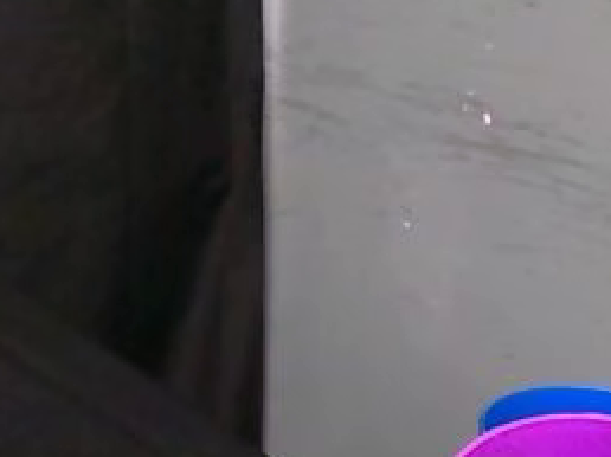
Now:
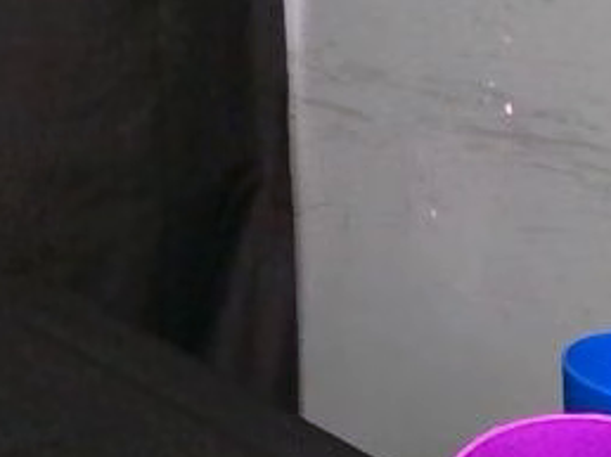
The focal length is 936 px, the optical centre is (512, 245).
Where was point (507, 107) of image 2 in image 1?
[486, 117]
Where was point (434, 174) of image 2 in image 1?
[408, 182]
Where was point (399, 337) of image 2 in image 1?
[366, 350]
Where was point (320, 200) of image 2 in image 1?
[292, 203]
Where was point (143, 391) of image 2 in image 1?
[77, 405]
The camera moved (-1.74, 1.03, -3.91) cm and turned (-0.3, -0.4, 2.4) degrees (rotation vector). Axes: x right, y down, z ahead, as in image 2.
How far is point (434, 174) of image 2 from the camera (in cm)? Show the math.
Match in image 1: (408, 182)
Lens distortion: small
With the camera's turn undone = (408, 182) rotated by (0.3, 0.4, -2.4) degrees = (412, 181)
Disparity in x = 412 − 434 = -22 px
Pixels from centre = 412 − 512 = -100 px
Depth = (focal length × move right − pixels from centre × move ahead) ÷ disparity = (936 × (-1.74) − (-100) × (-3.91)) ÷ (-22) = (-1628.64 − 391) ÷ (-22) = -2019.64 ÷ (-22) = 91.8 cm
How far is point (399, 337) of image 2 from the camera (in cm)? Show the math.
Match in image 1: (366, 350)
Lens distortion: small
With the camera's turn undone = (366, 350) rotated by (0.3, 0.4, -2.4) degrees = (377, 351)
Disparity in x = 377 − 399 = -22 px
Pixels from centre = 377 − 512 = -135 px
Depth = (focal length × move right − pixels from centre × move ahead) ÷ disparity = (936 × (-1.74) − (-135) × (-3.91)) ÷ (-22) = (-1628.64 − 527.85) ÷ (-22) = -2156.49 ÷ (-22) = 98.0 cm
